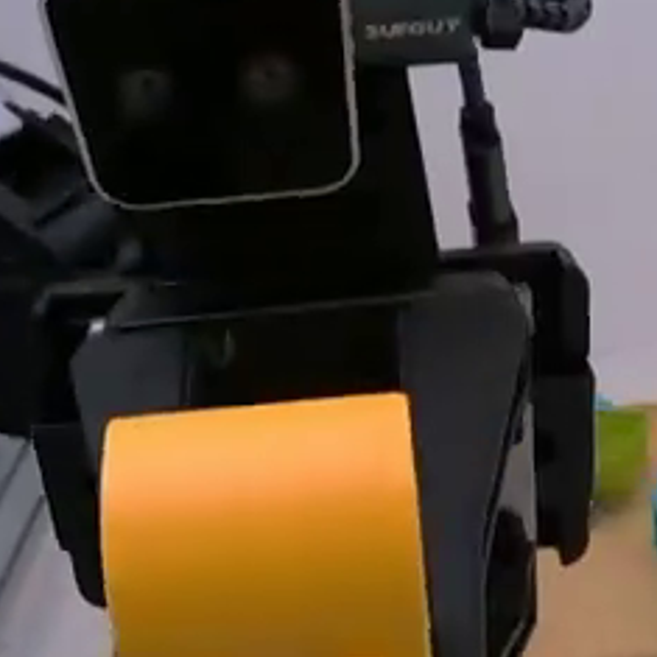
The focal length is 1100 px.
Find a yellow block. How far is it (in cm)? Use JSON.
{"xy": [261, 526], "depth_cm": 10.7}
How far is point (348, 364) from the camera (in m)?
0.185
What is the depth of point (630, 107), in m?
0.828
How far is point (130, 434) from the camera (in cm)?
11.3
